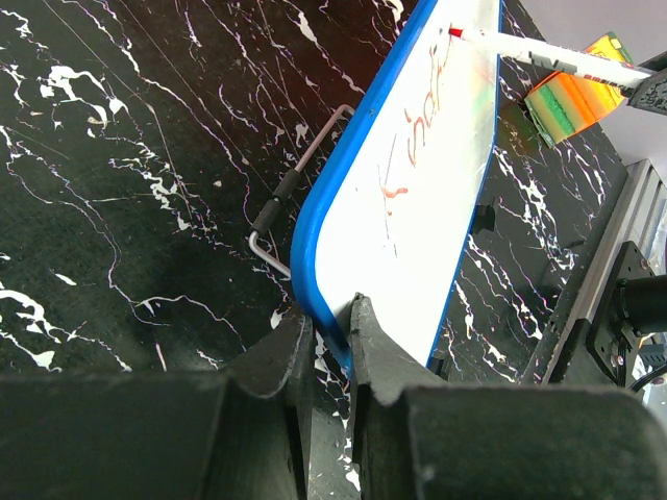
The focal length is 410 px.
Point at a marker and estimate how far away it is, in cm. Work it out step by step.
Position in the image: (608, 72)
Endpoints: (465, 28), (640, 82)
Size in pixels = sqrt((640 - 465)^2 + (82 - 28)^2) = 183 px
Actual size: about 8.4 cm
Depth = focal length * actual size / size in pixels = 410 * 8.4 / 183 = 18.8 cm
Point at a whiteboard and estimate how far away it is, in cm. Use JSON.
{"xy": [386, 218], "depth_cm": 15.4}
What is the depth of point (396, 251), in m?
0.17
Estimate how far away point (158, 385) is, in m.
0.03
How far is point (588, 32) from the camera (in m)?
0.57
